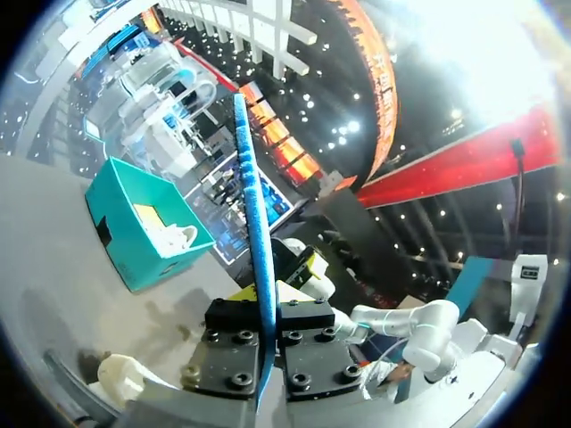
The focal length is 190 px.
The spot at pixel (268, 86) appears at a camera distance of 567 cm.
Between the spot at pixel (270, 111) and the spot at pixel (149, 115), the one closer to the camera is the spot at pixel (149, 115).
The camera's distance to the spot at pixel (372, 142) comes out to 423 cm.
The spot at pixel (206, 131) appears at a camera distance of 573 cm.
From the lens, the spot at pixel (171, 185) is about 65 cm away.
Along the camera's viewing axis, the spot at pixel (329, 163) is 620 cm out.
